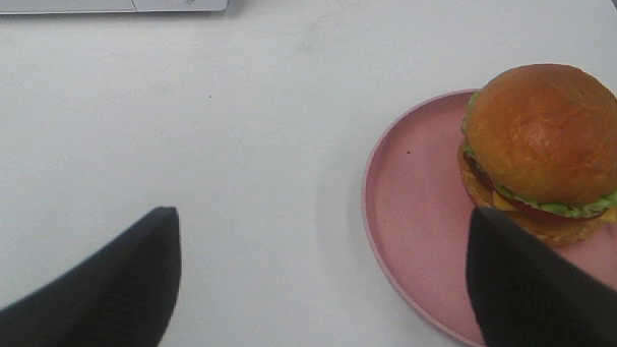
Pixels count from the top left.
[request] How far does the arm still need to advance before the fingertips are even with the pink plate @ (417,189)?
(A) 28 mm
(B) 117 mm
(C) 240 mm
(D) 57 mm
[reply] C
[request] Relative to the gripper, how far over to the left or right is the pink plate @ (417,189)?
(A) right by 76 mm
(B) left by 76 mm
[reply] A
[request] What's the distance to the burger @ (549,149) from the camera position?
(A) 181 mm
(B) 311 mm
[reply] B
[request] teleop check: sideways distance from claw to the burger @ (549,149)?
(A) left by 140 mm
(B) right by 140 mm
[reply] B
